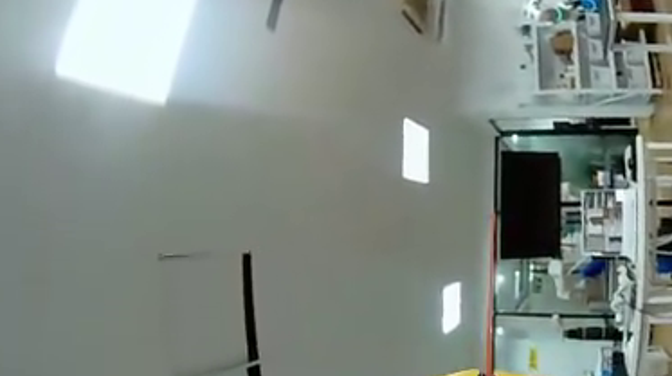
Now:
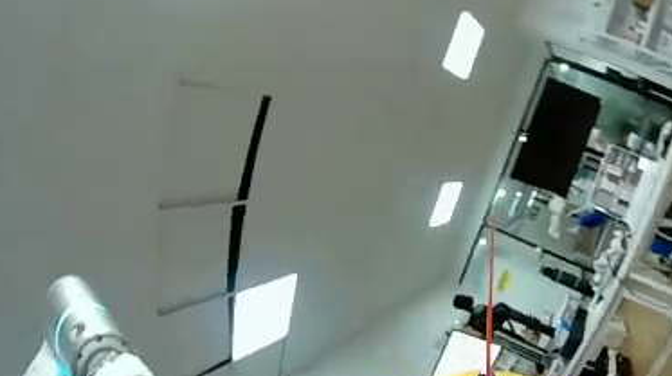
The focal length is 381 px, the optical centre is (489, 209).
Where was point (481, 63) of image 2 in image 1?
[437, 162]
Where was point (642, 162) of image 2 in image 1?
[618, 195]
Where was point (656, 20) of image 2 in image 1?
[581, 58]
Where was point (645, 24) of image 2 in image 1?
[573, 66]
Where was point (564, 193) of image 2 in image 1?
[558, 254]
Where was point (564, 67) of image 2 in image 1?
[515, 137]
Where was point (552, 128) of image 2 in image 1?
[522, 197]
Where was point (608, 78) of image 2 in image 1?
[558, 131]
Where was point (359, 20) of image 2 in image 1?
[309, 157]
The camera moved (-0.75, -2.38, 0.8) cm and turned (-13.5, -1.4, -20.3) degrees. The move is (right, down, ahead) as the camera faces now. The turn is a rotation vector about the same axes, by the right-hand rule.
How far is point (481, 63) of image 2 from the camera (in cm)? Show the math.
Match in image 1: (437, 162)
Lens distortion: too large to triangulate
Depth by eye ≈ 405.0 cm
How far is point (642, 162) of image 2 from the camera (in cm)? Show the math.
Match in image 1: (618, 195)
Lens distortion: too large to triangulate
Depth by eye ≈ 188.5 cm
